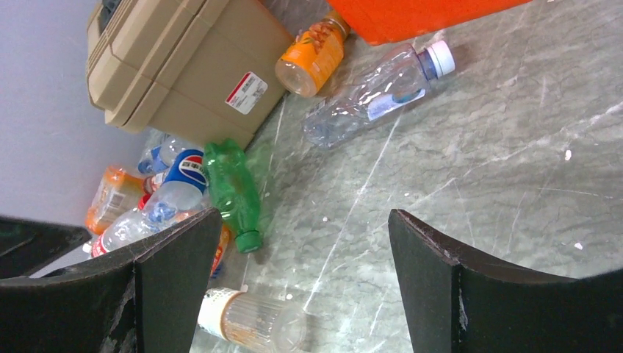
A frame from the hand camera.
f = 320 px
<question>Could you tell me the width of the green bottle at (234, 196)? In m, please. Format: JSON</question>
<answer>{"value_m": 0.059}</answer>
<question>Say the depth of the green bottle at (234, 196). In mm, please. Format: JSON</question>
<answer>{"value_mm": 402}</answer>
